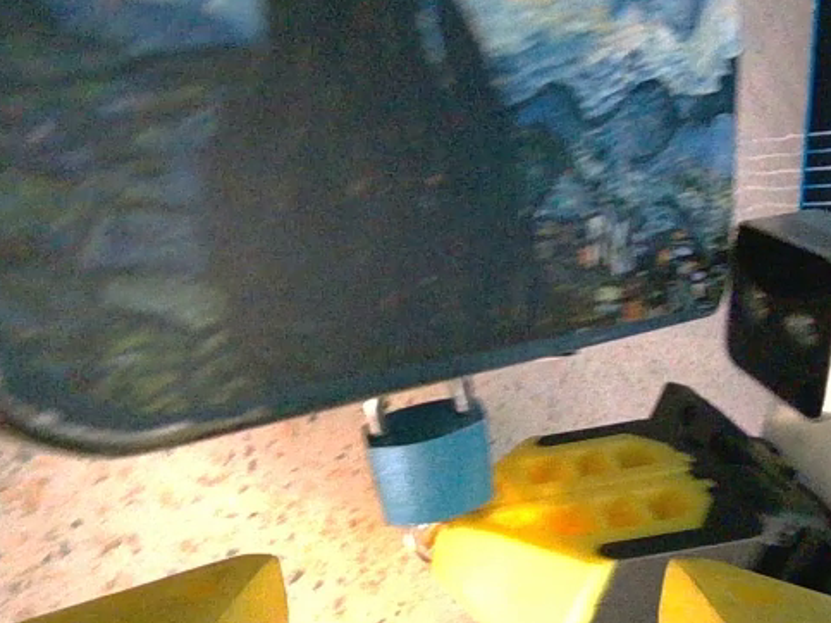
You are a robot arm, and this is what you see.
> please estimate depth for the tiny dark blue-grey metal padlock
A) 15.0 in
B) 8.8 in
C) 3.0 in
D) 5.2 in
D
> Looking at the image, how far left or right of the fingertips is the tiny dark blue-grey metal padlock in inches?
left: 0.4 in
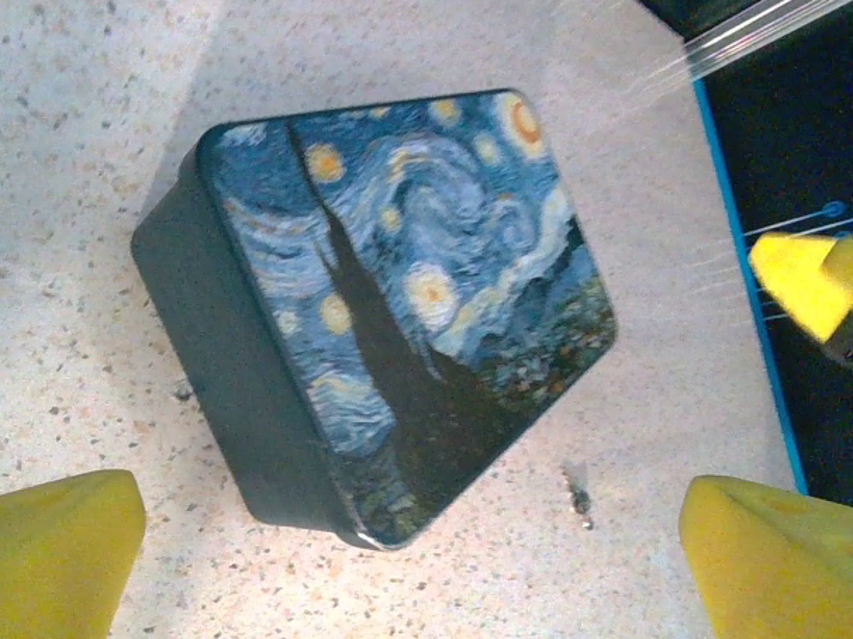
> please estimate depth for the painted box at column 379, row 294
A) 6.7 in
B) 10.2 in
A
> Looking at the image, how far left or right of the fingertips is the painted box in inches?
left: 0.4 in
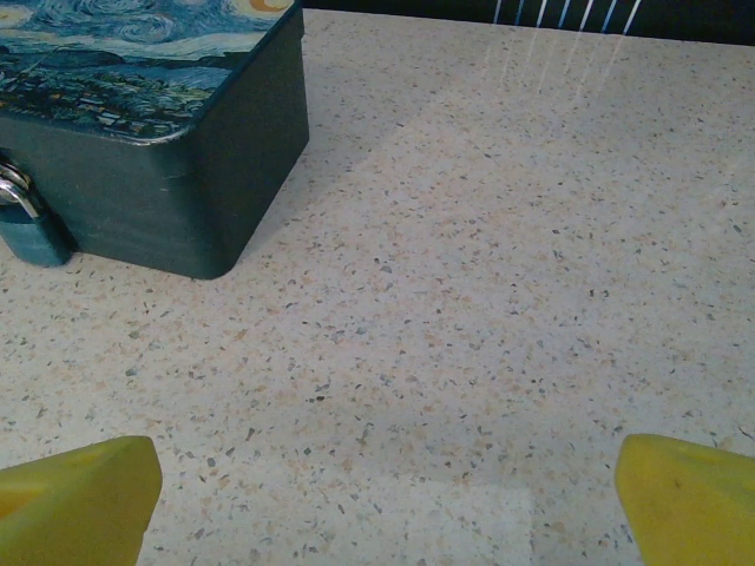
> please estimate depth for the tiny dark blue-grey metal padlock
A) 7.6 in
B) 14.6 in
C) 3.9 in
A
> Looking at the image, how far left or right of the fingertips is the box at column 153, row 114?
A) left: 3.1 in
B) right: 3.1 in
A
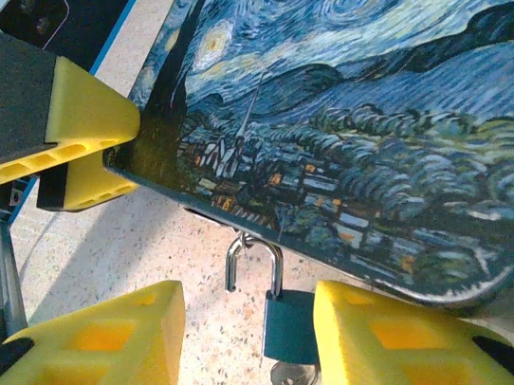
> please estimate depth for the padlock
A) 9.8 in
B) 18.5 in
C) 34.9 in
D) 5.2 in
D
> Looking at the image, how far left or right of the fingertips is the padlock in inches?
right: 0.6 in
